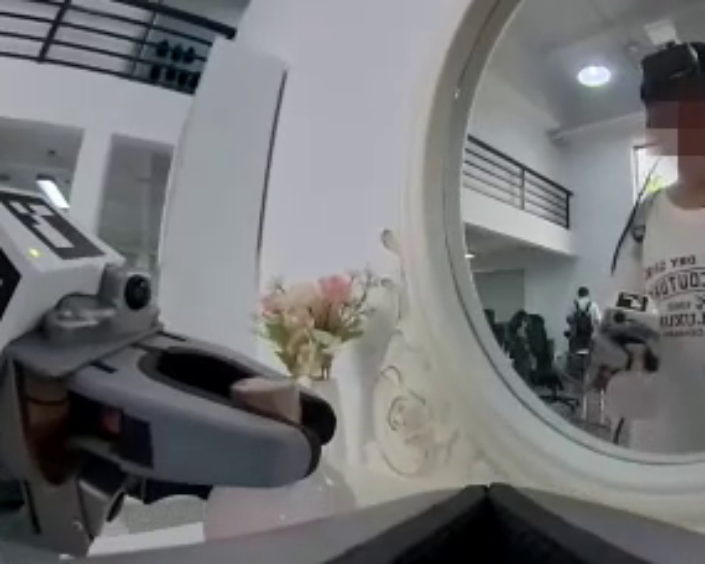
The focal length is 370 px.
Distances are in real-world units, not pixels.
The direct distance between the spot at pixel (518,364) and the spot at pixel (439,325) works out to 10cm.
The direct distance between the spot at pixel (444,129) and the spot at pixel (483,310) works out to 24cm.
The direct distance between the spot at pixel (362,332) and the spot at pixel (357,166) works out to 29cm.
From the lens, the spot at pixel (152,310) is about 21cm away.
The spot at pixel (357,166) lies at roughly 65cm from the camera.
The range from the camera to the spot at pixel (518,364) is 34cm.
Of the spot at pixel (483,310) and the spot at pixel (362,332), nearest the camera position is the spot at pixel (483,310).
